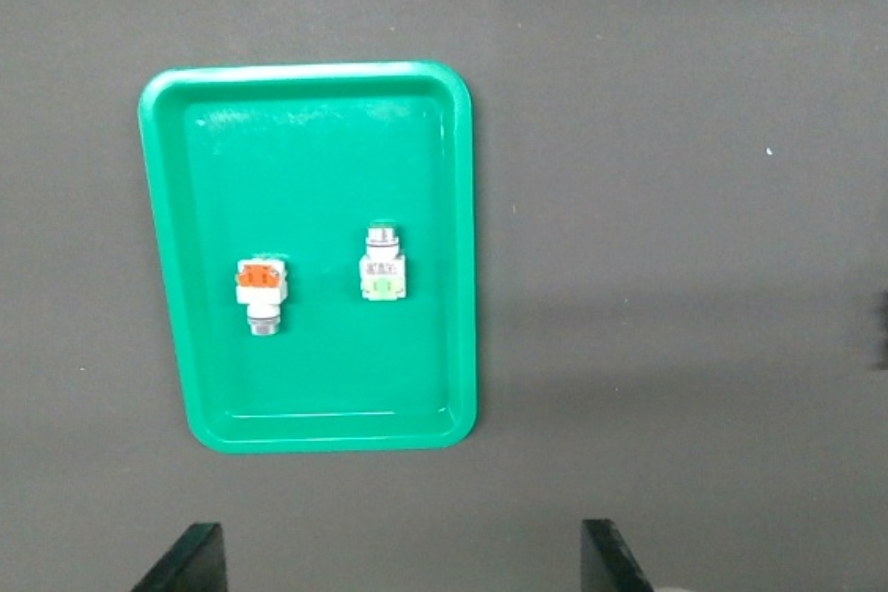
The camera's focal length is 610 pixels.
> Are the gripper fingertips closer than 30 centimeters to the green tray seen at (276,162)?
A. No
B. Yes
A
